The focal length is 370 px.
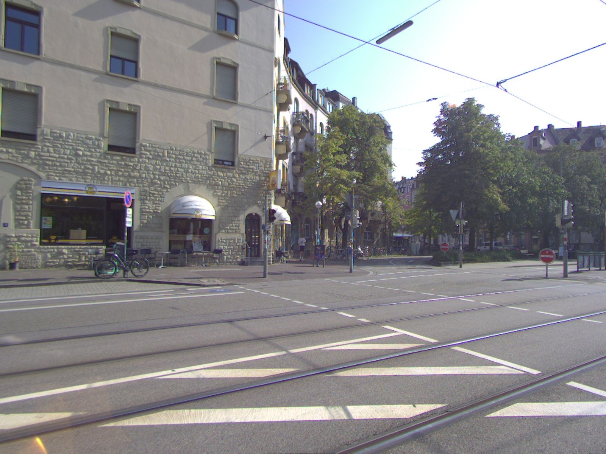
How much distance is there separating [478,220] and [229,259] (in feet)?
90.2

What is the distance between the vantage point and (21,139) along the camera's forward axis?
50.3 ft

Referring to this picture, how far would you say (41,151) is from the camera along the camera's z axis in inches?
618

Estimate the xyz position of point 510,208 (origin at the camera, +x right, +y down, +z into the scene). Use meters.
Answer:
(18.10, -1.52, 32.40)

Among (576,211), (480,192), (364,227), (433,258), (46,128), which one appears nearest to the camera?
(46,128)

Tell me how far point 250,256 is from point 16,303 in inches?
493

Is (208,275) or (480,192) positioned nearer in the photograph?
(208,275)

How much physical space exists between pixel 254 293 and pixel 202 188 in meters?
10.4

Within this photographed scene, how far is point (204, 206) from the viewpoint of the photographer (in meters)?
18.5

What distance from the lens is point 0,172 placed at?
15.0 metres

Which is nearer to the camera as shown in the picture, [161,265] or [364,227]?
[161,265]

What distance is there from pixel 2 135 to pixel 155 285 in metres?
9.18

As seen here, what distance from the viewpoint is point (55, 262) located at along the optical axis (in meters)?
15.9

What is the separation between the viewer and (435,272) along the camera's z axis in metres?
17.4

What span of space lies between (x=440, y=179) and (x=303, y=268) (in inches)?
679

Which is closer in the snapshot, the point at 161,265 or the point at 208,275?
the point at 208,275

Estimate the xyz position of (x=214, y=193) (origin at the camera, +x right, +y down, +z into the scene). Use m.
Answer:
(-4.69, -1.70, 19.75)

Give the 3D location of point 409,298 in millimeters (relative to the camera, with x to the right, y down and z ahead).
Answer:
(2656, 1718, 9250)

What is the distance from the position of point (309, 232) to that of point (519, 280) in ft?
84.6

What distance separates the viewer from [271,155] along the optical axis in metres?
25.0

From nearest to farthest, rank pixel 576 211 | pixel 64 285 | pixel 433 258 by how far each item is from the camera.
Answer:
pixel 64 285, pixel 433 258, pixel 576 211

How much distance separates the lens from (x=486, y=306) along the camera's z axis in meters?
8.23

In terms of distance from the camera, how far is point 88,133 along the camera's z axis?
54.7 feet
